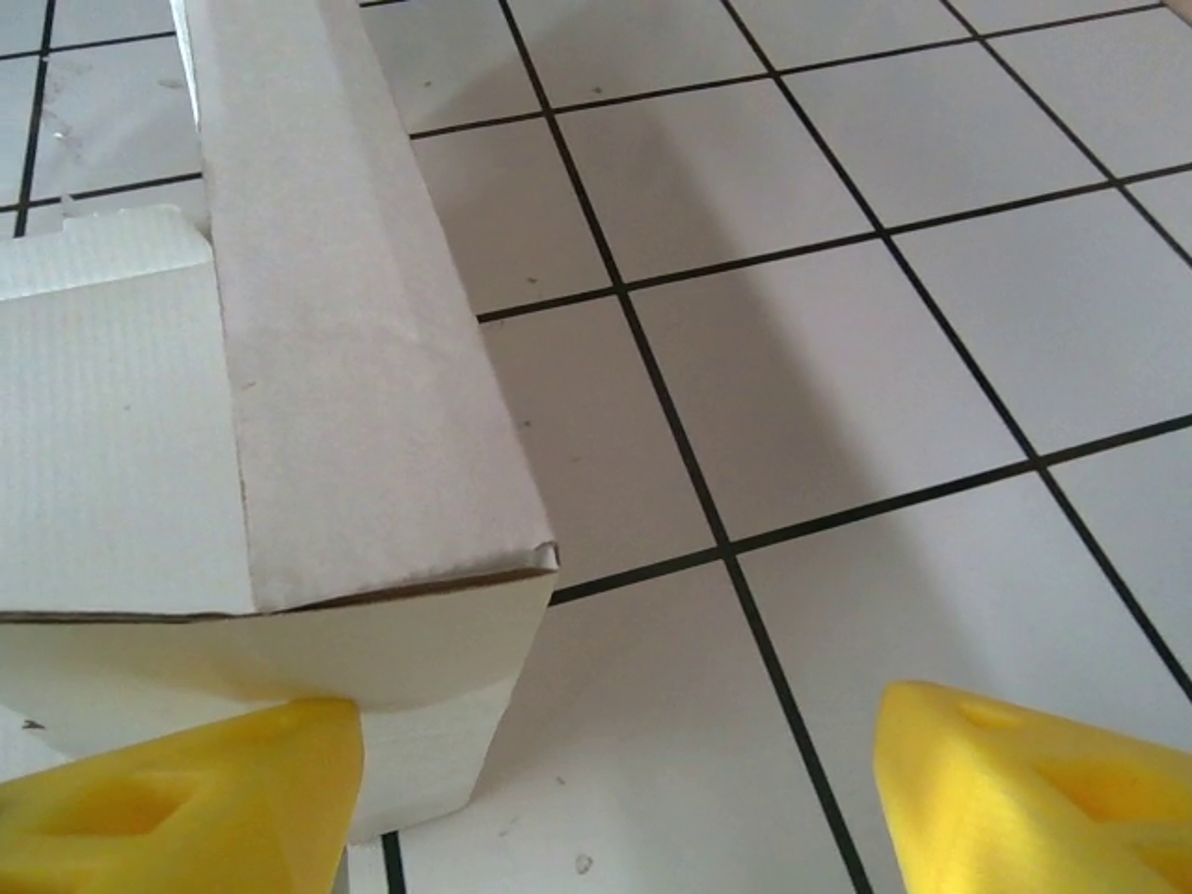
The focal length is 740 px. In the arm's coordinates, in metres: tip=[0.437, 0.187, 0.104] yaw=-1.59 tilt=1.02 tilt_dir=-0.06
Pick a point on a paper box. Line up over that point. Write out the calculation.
Paper box: at (270, 501)
Spot straight below the gripper: (586, 811)
Gap right in the picture ≈ -0.037 m
Gap up in the picture ≈ 0.017 m
Picture right, in the arm's axes = (cos(yaw), sin(yaw)) = (cos(-1.59), sin(-1.59)) = (-0.019, -1.000)
Picture up, in the arm's axes = (-sin(yaw), cos(yaw)) = (1.000, -0.019)
Move = gap right × picture right + gap up × picture up = -0.037 × (-0.019, -1.000) + 0.017 × (1.000, -0.019) = (0.018, 0.037) m
Target = tip + move = (0.437, 0.187) + (0.018, 0.037) = (0.455, 0.224) m
Length of the move = √(0.018² + 0.037²) = 0.041 m
Lined up before moving (within 0.02 m)? 0.041 ≥ 0.02, so no
